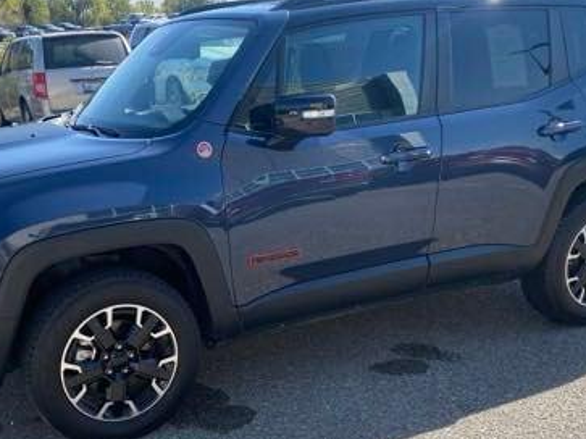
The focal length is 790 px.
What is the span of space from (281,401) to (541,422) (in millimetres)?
1160

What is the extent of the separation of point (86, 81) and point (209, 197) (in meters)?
8.63

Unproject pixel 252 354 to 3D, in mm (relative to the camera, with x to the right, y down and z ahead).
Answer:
(-221, 742, 4319)

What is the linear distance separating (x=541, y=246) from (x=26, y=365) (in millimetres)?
2792

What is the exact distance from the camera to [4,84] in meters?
13.1

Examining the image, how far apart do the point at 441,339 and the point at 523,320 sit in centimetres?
62

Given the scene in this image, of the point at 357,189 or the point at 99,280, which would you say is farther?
the point at 357,189

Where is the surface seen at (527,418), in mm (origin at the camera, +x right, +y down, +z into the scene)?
(1038, 892, 3609)

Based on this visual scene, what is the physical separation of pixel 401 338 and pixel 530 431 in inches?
45.4

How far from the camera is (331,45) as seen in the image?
3810mm

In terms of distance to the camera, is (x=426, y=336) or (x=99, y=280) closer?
(x=99, y=280)

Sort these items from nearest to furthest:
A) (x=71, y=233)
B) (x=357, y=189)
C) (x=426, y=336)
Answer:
(x=71, y=233) < (x=357, y=189) < (x=426, y=336)

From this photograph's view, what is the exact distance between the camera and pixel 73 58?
11.5 meters

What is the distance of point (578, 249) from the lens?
4601 mm

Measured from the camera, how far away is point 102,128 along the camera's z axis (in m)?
3.85

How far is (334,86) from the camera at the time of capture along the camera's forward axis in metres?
3.80

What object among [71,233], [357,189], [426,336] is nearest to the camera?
[71,233]

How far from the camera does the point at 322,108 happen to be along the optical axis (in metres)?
3.35

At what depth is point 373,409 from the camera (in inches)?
145

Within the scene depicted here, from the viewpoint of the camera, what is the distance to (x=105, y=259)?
3.36 metres

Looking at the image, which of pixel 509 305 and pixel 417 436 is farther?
pixel 509 305

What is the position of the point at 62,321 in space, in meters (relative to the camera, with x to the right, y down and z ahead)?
(-0.93, 0.41, 3.11)

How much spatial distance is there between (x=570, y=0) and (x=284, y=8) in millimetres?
1735
